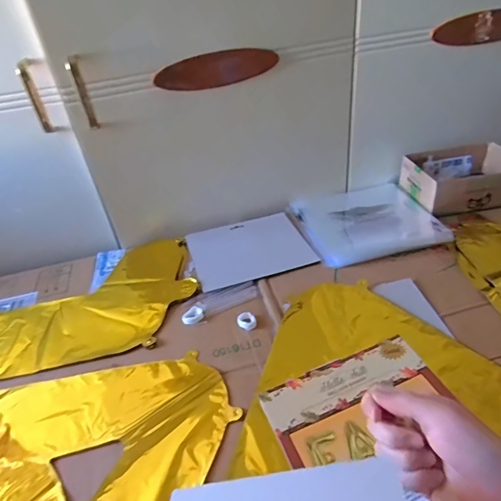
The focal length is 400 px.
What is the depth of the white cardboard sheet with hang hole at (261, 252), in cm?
68.2
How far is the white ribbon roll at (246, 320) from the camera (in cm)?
54.9
